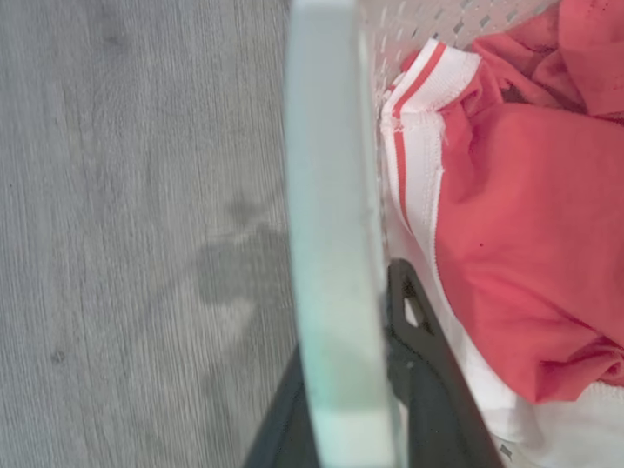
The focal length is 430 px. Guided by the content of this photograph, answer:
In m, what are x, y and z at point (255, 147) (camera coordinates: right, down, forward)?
(-0.044, -0.069, 0.349)

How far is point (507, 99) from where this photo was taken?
16.2cm

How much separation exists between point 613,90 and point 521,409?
5.15 inches

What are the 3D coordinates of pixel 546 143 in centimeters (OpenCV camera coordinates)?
(8.5, -3.3, 14.3)

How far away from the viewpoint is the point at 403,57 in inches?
5.89

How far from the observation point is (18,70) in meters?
0.369

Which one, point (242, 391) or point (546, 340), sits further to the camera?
point (242, 391)

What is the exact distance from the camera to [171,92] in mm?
355

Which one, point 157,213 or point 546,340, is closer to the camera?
point 546,340

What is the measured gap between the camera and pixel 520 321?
0.497 feet

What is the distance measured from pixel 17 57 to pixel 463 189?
38.2 cm

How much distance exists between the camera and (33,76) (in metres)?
0.367

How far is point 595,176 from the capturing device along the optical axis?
5.53 inches

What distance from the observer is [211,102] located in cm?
35.2

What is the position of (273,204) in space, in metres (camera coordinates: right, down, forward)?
(-0.029, -0.023, 0.348)

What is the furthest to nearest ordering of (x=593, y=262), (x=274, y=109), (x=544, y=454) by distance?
(x=274, y=109) > (x=544, y=454) > (x=593, y=262)

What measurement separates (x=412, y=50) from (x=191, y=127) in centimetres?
24.2

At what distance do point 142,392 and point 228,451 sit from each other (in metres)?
0.082

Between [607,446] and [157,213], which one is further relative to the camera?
[157,213]

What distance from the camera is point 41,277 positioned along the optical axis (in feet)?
1.207

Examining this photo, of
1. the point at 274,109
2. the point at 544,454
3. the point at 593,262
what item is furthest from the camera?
the point at 274,109

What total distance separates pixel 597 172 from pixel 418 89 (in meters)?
0.073

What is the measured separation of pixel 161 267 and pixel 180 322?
1.79 inches
